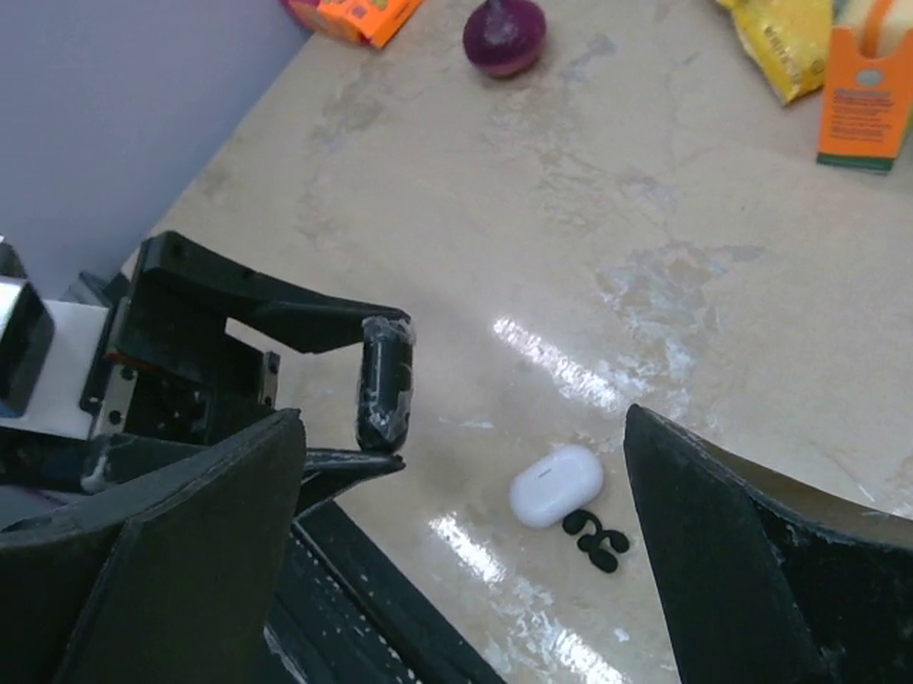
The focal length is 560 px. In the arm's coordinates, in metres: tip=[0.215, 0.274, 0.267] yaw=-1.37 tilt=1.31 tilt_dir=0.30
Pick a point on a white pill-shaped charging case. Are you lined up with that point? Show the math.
White pill-shaped charging case: pixel (559, 483)
Where the gripper would land if lowered vertically: (606, 524)
Error right in the picture ≈ -0.024 m
Error up in the picture ≈ 0.024 m
Picture right, in the arm's axes = (cos(yaw), sin(yaw)) = (cos(-1.37), sin(-1.37)) = (0.199, -0.980)
Picture up, in the arm's axes = (-sin(yaw), cos(yaw)) = (0.980, 0.199)
Move = error right × picture right + error up × picture up = -0.024 × (0.199, -0.980) + 0.024 × (0.980, 0.199) = (0.019, 0.028) m
Target = tip + move = (0.215, 0.274) + (0.019, 0.028) = (0.234, 0.302) m
Distance to move = √(0.019² + 0.028²) = 0.034 m
Lined up (within 0.02 m)? 0.034 ≥ 0.02, so no
